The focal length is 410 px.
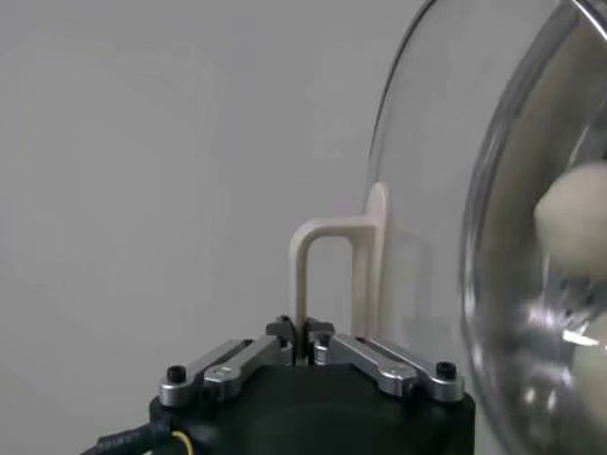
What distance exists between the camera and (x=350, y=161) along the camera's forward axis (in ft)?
1.688

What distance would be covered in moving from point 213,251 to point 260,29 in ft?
0.926

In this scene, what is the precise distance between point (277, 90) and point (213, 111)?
84 mm

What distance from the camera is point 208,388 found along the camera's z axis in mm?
151

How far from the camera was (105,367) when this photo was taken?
1.776ft

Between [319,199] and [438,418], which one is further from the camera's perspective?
[319,199]

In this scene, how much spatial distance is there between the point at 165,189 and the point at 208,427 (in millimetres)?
427

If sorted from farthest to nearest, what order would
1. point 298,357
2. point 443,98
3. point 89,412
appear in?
point 89,412
point 443,98
point 298,357

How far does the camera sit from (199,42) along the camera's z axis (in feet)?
1.625

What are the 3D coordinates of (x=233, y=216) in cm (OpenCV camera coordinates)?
(-9.1, -1.3, 51.8)

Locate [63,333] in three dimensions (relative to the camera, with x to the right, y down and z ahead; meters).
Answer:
(-0.333, 0.146, 0.537)

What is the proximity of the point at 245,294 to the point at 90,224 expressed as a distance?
0.745 ft

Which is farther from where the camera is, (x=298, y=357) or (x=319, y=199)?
(x=319, y=199)

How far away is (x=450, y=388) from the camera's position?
0.506ft

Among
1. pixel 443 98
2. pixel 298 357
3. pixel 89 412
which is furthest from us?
pixel 89 412

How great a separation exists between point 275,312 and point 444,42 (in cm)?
39.1

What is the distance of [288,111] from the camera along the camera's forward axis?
505 millimetres

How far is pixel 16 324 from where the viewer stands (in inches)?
21.13

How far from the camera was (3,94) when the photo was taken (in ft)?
1.667

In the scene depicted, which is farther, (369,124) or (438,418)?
(369,124)

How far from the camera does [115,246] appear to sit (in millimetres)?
526

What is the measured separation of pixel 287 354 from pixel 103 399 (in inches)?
18.35

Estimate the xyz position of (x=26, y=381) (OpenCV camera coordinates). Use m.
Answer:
(-0.391, 0.217, 0.542)
